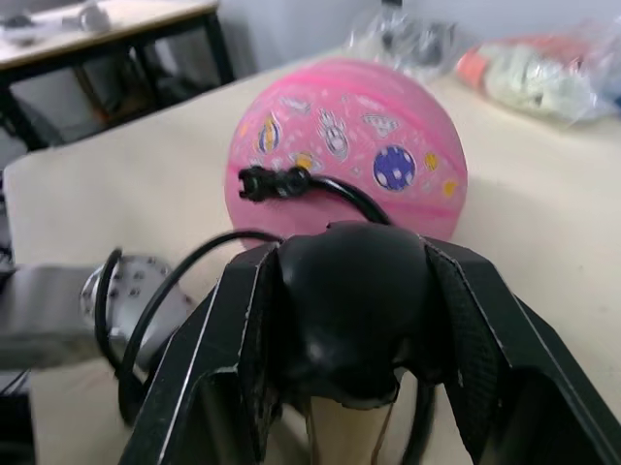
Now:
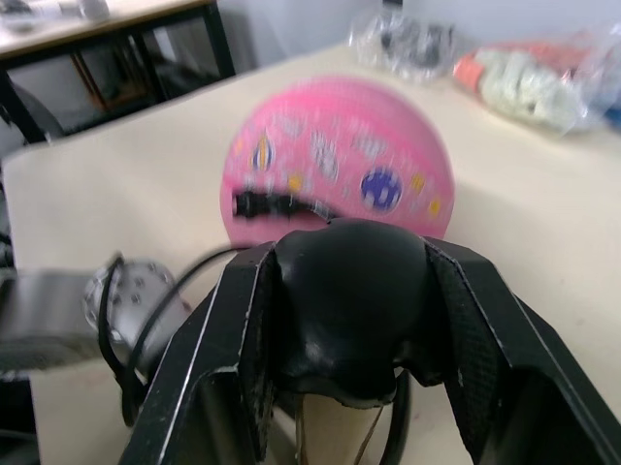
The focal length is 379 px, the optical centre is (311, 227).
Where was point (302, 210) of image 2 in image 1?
[313, 188]
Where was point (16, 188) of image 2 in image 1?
[16, 192]
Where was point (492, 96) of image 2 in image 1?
[497, 89]
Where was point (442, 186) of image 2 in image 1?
[456, 167]
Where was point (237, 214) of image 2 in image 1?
[244, 195]
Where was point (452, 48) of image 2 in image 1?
[454, 46]
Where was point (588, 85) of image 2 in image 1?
[596, 73]
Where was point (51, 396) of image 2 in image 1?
[51, 397]
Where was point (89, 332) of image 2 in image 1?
[87, 328]
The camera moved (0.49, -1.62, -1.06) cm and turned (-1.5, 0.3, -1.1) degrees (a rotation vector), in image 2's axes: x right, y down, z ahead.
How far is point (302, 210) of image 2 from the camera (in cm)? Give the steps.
Same point in image 1: (313, 188)
Lens distortion: small
Without the rotation = (313, 188) rotated by (1.5, -0.3, 1.1) degrees = (312, 178)
Disparity in y = 178 - 210 = -32 px
Pixels from centre = 178 - 227 = -49 px
Depth = (focal length × move down - pixels from centre × move ahead) / disparity = (379 × (-1.62) - (-49) × (-1.06)) / (-32) = (-613.98 - 51.94) / (-32) = -665.92 / (-32) = 20.8 cm
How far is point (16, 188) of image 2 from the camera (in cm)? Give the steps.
Same point in image 1: (16, 192)
Lens distortion: too large to triangulate
Depth ≈ 56.5 cm
